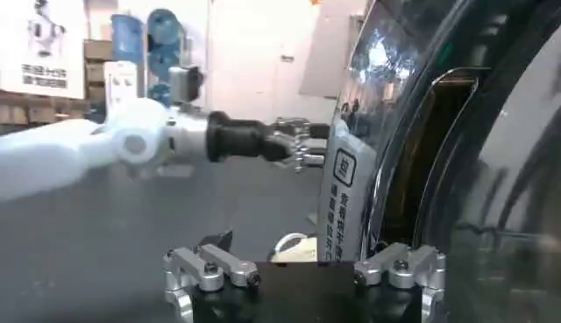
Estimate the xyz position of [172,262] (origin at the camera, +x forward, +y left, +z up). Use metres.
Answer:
(0.140, 0.054, -0.048)

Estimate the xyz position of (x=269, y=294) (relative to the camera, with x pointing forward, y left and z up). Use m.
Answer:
(0.123, 0.006, -0.055)

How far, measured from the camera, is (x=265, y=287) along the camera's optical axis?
12.7 cm

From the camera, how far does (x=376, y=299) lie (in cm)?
11.8

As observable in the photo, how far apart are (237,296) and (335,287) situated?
43 millimetres

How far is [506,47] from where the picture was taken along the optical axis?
138 mm

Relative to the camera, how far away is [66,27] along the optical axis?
1527 millimetres

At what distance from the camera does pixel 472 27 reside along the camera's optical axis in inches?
5.24

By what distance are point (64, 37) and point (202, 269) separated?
1.966 m

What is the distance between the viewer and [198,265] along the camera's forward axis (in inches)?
5.10

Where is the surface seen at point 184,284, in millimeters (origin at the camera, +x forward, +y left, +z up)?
(133, 46, -56)

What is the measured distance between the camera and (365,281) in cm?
12.5

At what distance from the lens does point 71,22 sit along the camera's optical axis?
1.526 meters

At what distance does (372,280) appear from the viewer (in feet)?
0.408
